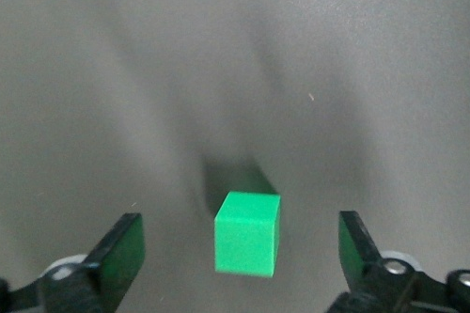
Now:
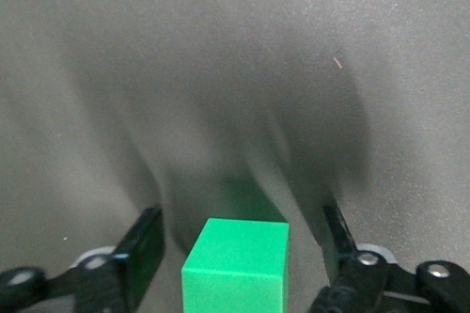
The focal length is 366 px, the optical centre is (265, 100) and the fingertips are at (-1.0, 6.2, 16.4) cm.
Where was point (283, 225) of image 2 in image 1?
[276, 196]
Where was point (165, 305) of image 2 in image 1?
[199, 248]
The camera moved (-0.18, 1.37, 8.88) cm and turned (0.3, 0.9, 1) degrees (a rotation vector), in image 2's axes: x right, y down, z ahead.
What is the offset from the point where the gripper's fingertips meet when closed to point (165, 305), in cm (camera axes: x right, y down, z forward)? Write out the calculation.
Match in image 1: (199, 248)
Lens distortion: small
With the camera's turn undone = (199, 248) rotated by (-0.3, -0.9, -1) degrees = (196, 252)
Shift in y = 252 − 305 = -53 px
Pixels from centre = 252 − 100 = 152 px
Depth = (focal length × move down − pixels from centre × move ahead) / shift = (366 × 1.37 − 152 × 8.88) / (-53) = (501.42 − 1349.76) / (-53) = -848.34 / (-53) = 16.0 cm
Right of the camera = (x − centre x) × depth / focal length = (165 − 265) × 16.0 / 366 = -4.4 cm
Down from the camera = (y − centre y) × depth / focal length = (305 − 100) × 16.0 / 366 = 9.0 cm
Offset = (right, down, depth) − fingertips = (-4.4, 9.0, 16.0) − (-1.0, 6.2, 16.4) = (-3.4, 2.8, -0.4) cm
Between the fingers? no
